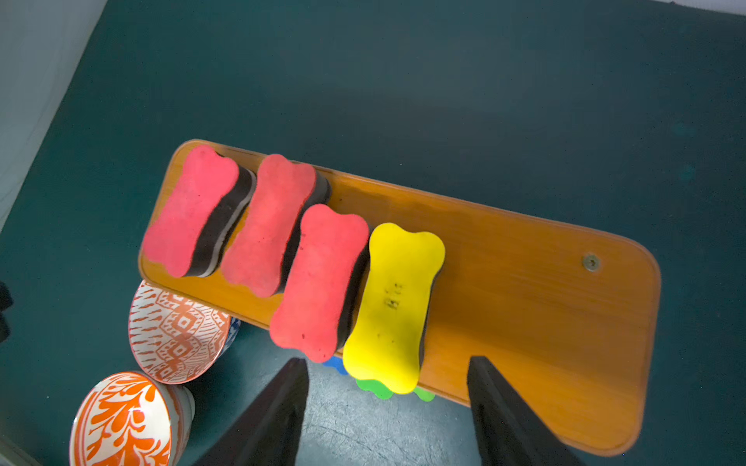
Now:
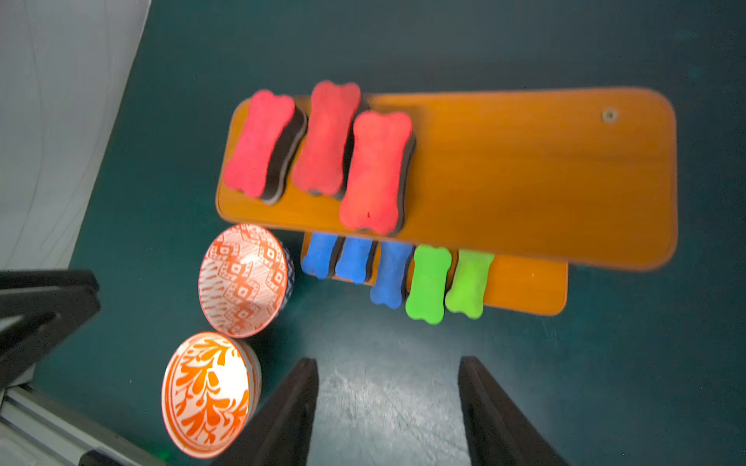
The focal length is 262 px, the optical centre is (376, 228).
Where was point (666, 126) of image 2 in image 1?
[650, 292]
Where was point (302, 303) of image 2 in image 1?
[248, 342]
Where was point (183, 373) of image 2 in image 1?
[101, 409]
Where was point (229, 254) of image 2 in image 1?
hidden
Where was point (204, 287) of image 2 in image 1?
[137, 317]
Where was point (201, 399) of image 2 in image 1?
[120, 437]
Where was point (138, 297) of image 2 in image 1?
[68, 303]
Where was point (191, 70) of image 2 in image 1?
[160, 51]
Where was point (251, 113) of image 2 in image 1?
[187, 170]
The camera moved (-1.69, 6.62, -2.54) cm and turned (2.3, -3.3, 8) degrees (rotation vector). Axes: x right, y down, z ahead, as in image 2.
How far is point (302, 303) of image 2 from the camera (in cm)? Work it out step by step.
Same point in image 1: (248, 342)
Lens distortion: small, but non-square pixels can throw off triangulation
Depth ≈ 33.1 cm
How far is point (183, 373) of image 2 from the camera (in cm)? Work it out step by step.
Same point in image 1: (101, 409)
Lens distortion: small, but non-square pixels can throw off triangulation
Depth ≈ 30.3 cm
